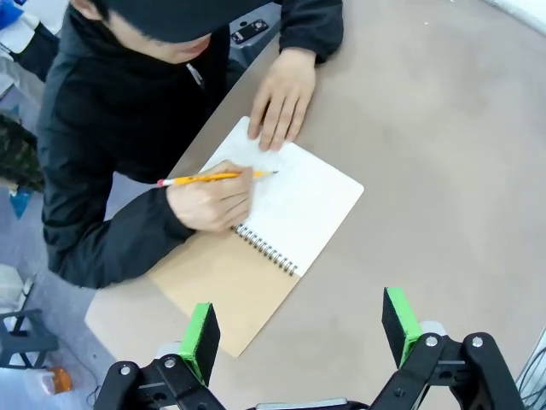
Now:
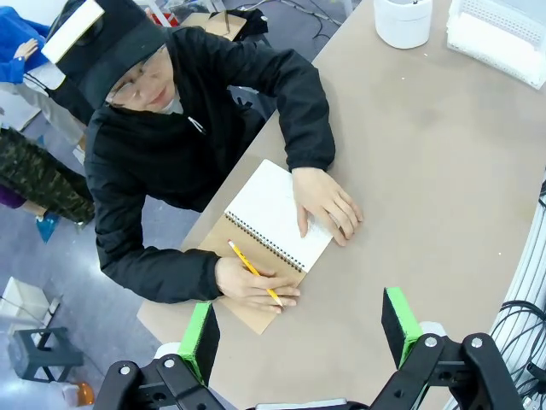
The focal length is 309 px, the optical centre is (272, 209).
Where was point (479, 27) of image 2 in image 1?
out of view
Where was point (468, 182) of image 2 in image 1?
[514, 159]
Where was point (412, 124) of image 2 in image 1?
[442, 78]
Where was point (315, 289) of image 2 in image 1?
[310, 301]
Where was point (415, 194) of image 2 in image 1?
[450, 171]
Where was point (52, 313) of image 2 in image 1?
[26, 293]
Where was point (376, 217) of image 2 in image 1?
[398, 200]
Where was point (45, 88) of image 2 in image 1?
[10, 52]
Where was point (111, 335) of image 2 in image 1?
[85, 317]
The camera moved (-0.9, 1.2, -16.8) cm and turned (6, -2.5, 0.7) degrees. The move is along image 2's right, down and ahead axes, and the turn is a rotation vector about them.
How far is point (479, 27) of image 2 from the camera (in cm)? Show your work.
In image 1: out of view, so can't triangulate
Estimated depth ~ 59.6 cm
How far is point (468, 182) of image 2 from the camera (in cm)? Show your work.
In image 1: (514, 159)
Lens distortion: too large to triangulate
Estimated depth ~ 50.3 cm
